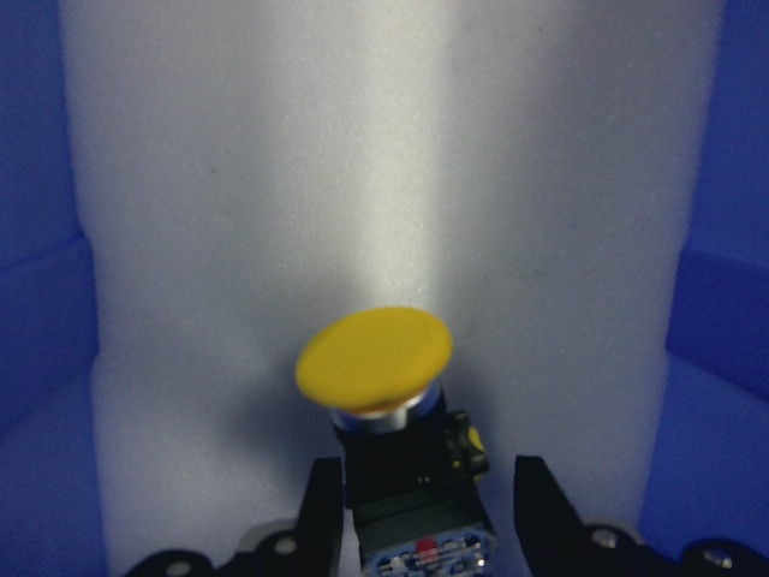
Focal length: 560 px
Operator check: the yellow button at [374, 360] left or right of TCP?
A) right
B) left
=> B
